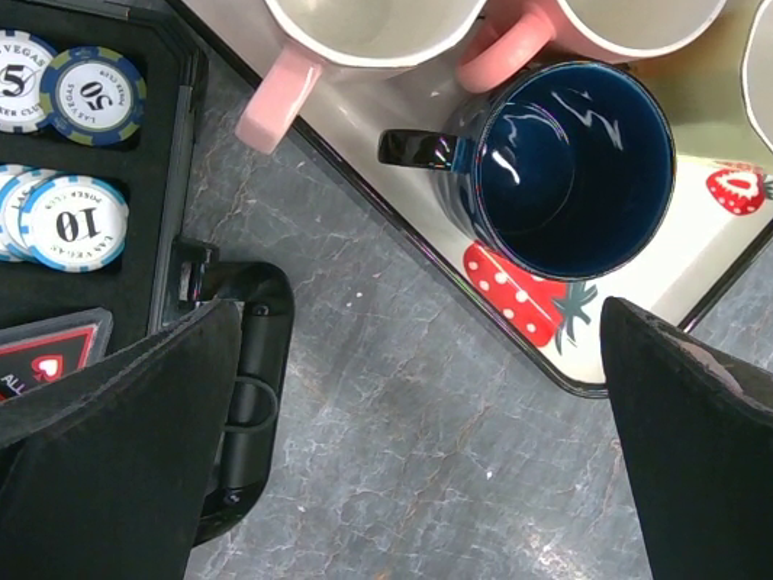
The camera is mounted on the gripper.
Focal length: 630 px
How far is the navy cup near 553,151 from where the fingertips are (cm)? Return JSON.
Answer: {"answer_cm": 20.5}
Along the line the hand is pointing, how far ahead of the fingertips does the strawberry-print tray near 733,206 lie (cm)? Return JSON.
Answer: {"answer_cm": 16.5}
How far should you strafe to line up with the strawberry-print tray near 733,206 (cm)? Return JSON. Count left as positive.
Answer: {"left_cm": -18.5}
